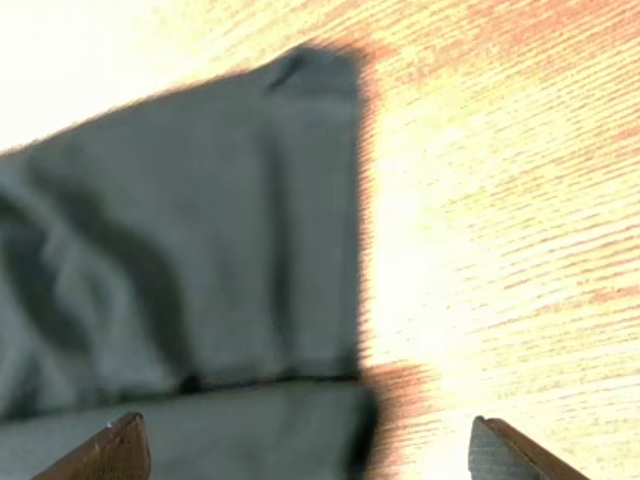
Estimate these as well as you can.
Could you tell me how far to the left or right the black garment at (115,275) is from the fingers?
(A) 4.3 inches right (B) 4.3 inches left
=> (B) 4.3 inches left
